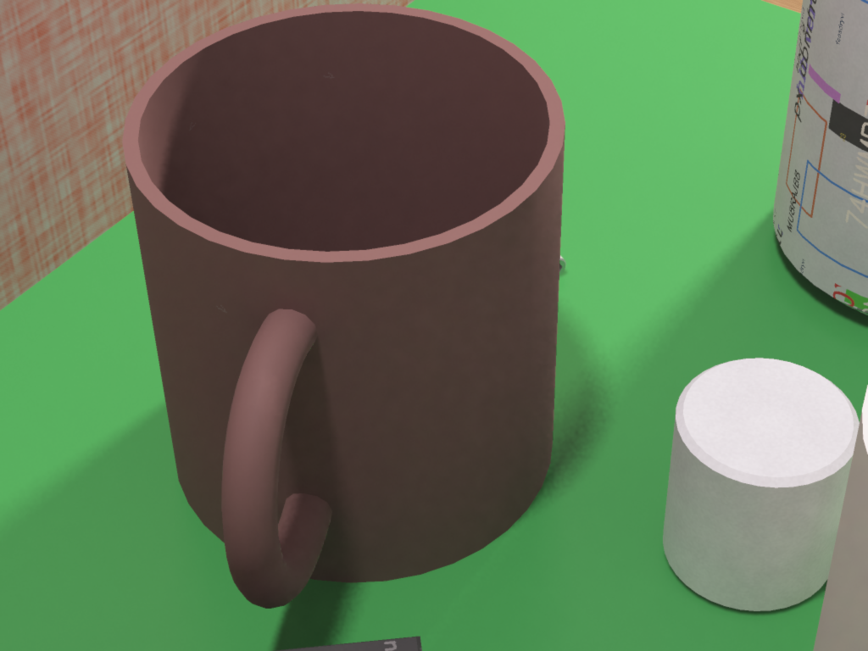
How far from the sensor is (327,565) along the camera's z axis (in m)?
0.367

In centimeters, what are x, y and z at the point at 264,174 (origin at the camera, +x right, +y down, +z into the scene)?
(-3.8, -3.4, 39.4)

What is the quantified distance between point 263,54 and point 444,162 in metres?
0.048

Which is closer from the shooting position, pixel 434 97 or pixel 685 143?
pixel 434 97

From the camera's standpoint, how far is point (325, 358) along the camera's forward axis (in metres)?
0.328

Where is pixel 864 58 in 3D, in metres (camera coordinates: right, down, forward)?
(0.093, -0.058, 0.383)

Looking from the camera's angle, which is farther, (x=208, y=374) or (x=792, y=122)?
(x=792, y=122)

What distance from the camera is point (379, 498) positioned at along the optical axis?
35.3 cm

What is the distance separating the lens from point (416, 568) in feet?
1.214

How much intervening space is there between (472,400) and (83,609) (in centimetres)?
9.4

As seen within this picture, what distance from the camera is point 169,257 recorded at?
0.330 meters

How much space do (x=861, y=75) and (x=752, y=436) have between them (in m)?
0.092

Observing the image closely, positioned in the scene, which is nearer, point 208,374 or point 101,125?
point 208,374

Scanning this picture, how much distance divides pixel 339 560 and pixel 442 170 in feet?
0.299

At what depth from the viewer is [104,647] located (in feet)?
1.177

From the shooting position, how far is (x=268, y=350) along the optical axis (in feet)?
1.017

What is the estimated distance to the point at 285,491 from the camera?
355 millimetres
